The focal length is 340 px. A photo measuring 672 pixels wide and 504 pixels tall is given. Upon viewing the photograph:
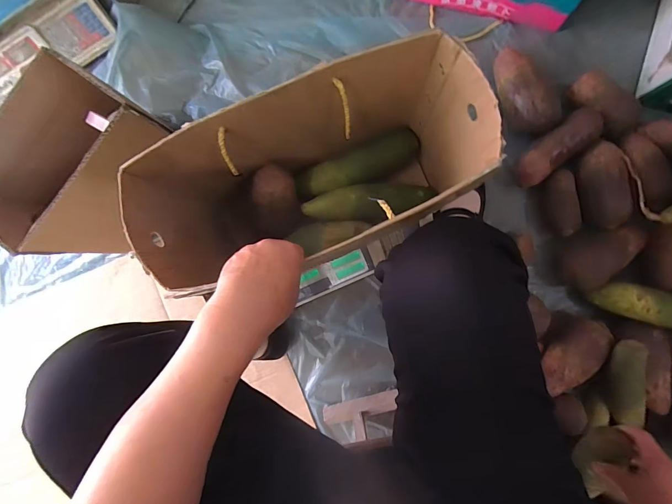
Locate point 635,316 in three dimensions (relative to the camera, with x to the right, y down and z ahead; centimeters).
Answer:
(51.0, 10.9, 57.4)

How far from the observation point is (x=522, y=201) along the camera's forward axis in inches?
25.92

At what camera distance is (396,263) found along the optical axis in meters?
0.291

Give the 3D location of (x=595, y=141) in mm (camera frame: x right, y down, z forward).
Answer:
(465, -198, 606)

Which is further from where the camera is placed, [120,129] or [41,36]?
[41,36]

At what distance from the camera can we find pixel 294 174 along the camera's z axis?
0.515 meters

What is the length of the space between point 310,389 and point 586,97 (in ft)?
2.459

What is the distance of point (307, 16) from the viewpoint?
722 millimetres

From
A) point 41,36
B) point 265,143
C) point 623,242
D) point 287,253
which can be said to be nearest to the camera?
point 287,253

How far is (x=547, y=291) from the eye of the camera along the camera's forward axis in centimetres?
66.2

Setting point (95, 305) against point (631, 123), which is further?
point (95, 305)

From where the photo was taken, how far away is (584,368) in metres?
0.569

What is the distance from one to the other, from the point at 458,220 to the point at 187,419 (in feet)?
0.819

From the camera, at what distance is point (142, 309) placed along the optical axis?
29.62 inches

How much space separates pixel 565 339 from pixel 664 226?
25.5 centimetres

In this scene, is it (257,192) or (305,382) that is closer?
(257,192)

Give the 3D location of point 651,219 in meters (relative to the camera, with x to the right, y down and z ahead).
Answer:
(0.535, -0.055, 0.571)

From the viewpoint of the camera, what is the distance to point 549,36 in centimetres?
65.4

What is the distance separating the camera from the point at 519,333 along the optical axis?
0.904ft

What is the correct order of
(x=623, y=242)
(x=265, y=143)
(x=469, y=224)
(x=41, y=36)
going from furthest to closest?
(x=41, y=36) → (x=623, y=242) → (x=265, y=143) → (x=469, y=224)

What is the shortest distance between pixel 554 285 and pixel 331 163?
495 mm

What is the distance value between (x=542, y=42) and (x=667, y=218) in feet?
1.302

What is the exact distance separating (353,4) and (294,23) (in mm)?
132
